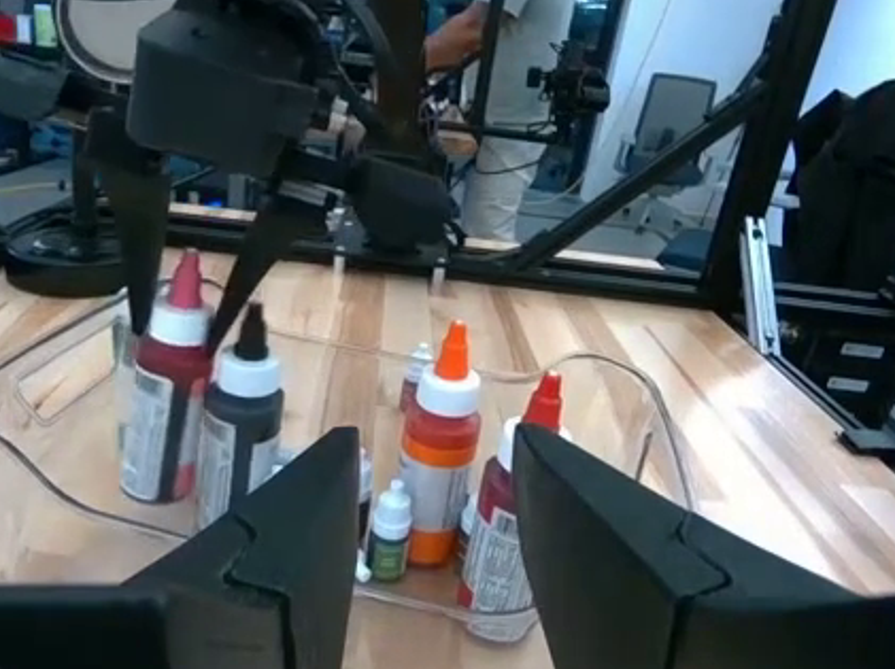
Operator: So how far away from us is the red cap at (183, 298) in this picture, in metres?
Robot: Around 0.294 m.
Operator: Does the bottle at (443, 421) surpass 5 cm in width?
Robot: No
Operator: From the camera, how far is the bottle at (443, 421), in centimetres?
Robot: I'd say 30.6 cm.
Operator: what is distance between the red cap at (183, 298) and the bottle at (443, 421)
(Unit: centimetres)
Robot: That's roughly 12.5 cm.
